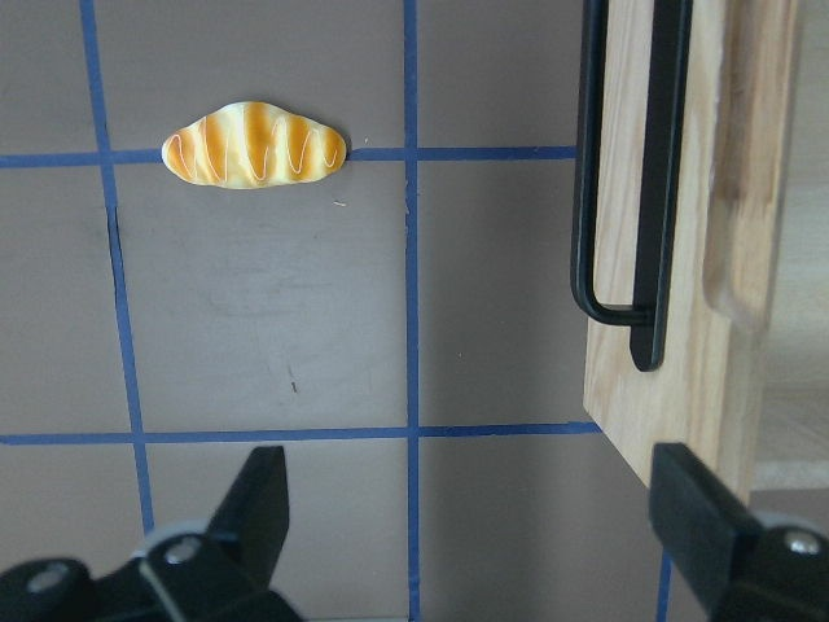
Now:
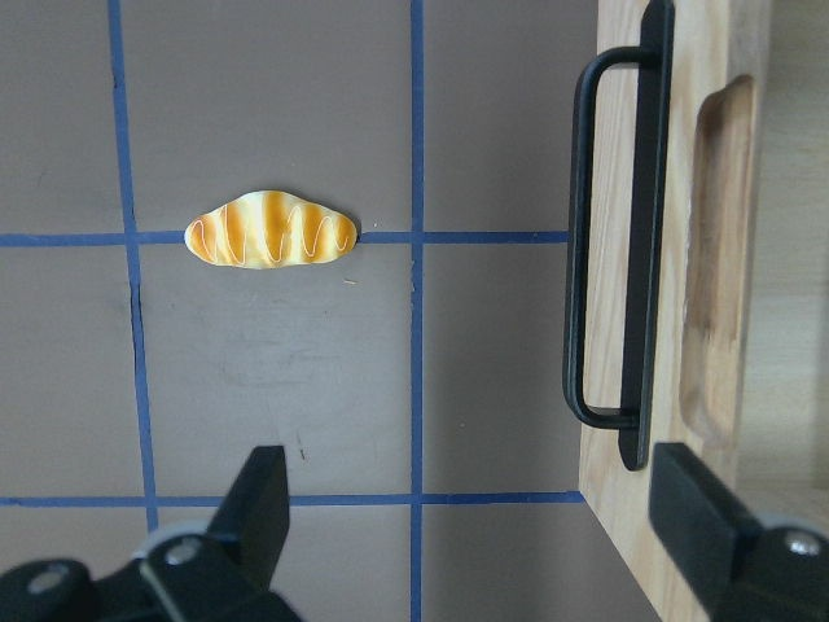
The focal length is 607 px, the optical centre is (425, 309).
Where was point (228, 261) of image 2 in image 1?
[209, 179]
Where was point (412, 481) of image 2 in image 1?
[408, 414]
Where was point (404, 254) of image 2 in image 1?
[397, 173]
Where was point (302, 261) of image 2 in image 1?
[288, 179]
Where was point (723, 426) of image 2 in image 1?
[753, 305]
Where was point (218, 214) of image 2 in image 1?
[196, 127]
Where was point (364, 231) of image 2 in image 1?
[354, 147]
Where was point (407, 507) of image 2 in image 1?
[403, 440]
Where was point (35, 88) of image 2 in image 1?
out of view
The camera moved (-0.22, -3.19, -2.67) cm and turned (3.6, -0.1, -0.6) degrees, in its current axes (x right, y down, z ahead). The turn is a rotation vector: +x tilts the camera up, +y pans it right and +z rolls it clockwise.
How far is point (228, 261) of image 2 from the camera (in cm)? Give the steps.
Same point in image 1: (209, 179)
Lens distortion: small
Without the rotation = (209, 179) rotated by (-3.6, 0.1, 0.6) degrees = (214, 216)
Disparity in y = 216 - 261 = -45 px
Pixels from centre = 216 - 309 = -93 px
Depth = (focal length × move down - pixels from centre × move ahead) / disparity = (607 × (-3.19) - (-93) × (-2.67)) / (-45) = (-1936.33 - 248.31) / (-45) = -2184.64 / (-45) = 48.5 cm
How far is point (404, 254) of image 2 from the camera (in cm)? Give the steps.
Same point in image 1: (397, 173)
Lens distortion: small
Without the rotation = (397, 173) rotated by (-3.6, 0.1, 0.6) degrees = (400, 212)
Disparity in y = 212 - 254 = -42 px
Pixels from centre = 212 - 309 = -97 px
Depth = (focal length × move down - pixels from centre × move ahead) / disparity = (607 × (-3.19) - (-97) × (-2.67)) / (-42) = (-1936.33 - 258.99) / (-42) = -2195.32 / (-42) = 52.3 cm
